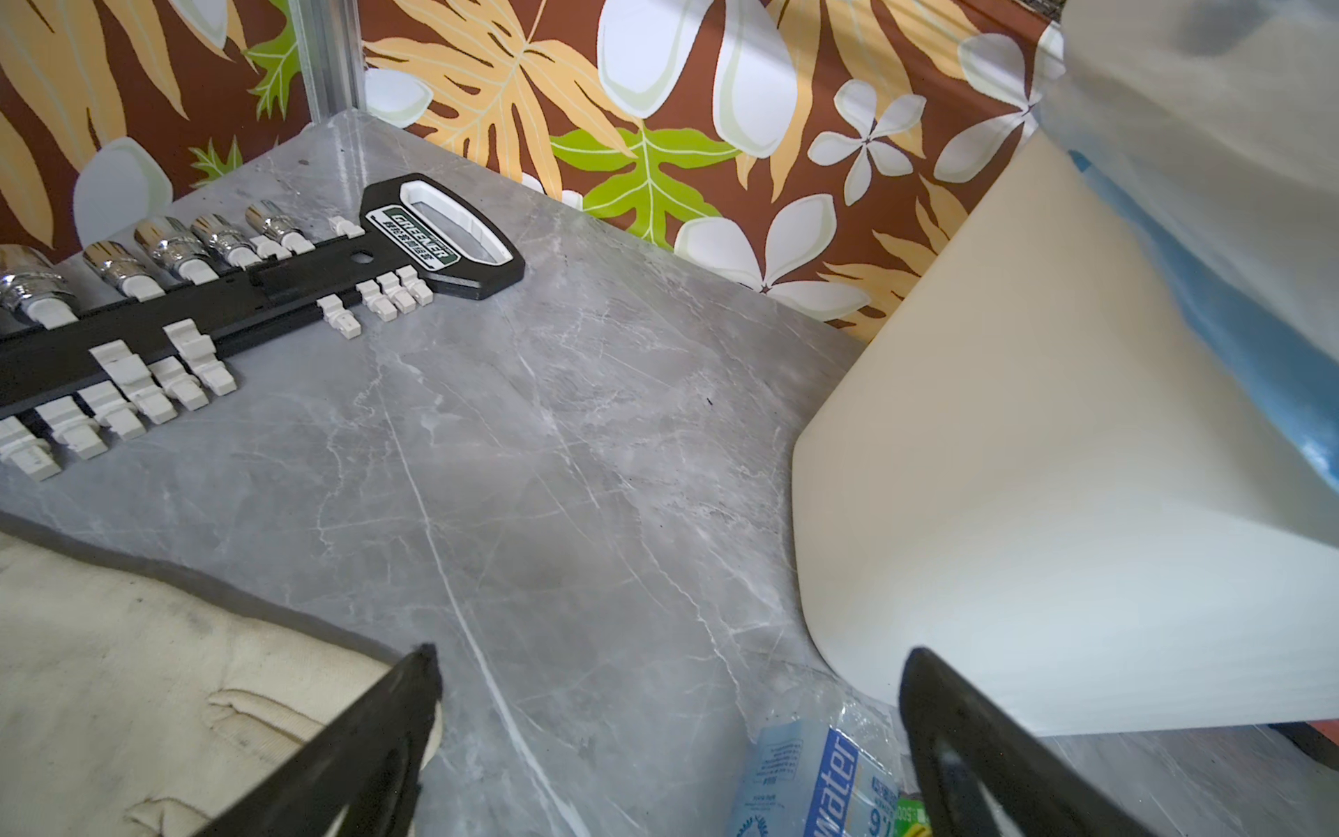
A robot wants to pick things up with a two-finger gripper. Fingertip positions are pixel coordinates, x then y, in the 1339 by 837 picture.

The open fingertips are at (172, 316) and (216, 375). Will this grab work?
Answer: Yes

